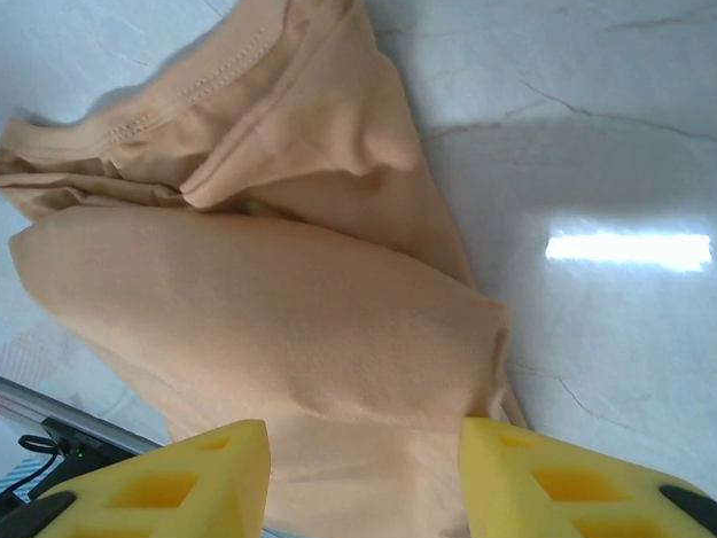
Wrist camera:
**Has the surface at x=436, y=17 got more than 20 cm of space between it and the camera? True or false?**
false

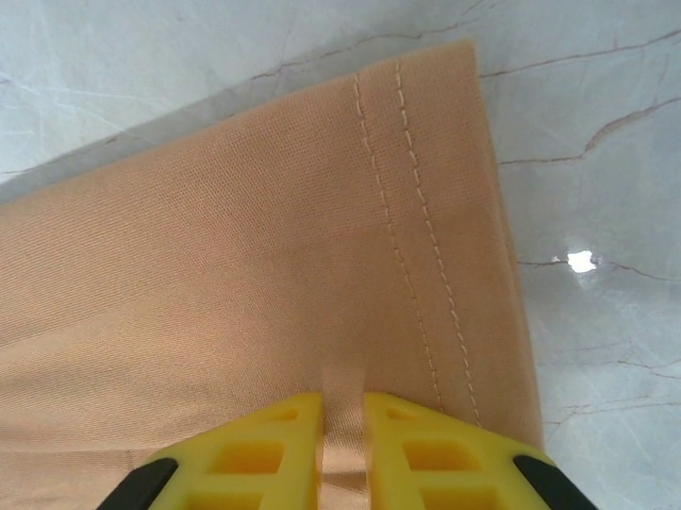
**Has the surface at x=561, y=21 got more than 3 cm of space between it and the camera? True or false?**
true

